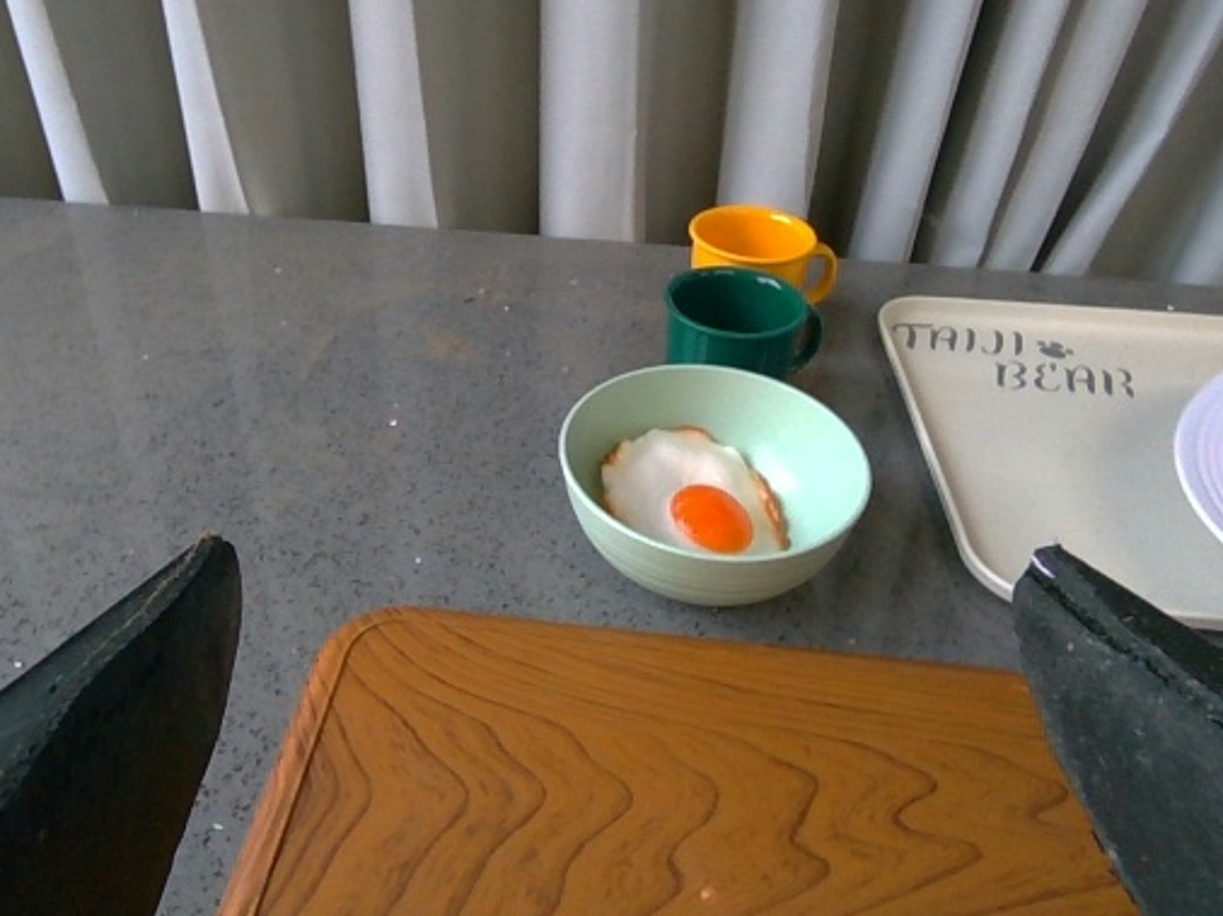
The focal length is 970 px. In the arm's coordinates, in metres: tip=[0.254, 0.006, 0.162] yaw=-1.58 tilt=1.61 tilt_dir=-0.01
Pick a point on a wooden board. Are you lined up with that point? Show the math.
Wooden board: pixel (489, 772)
Going straight down, the gripper lands: below the image
Offset right in the image: about -0.017 m
Offset up in the image: about 0.145 m
Image right, in the arm's axes = (cos(yaw), sin(yaw)) = (cos(-1.58), sin(-1.58)) = (-0.009, -1.000)
Image up, in the arm's axes = (-sin(yaw), cos(yaw)) = (1.000, -0.009)
Move = offset right * image right + offset up * image up = -0.017 * (-0.009, -1.000) + 0.145 * (1.000, -0.009) = (0.145, 0.016) m
Target = tip + move = (0.254, 0.006) + (0.145, 0.016) = (0.399, 0.022) m
Length of the move = sqrt(0.145^2 + 0.016^2) = 0.146 m
Lined up (within 0.02 m)? 0.146 >= 0.02, so no
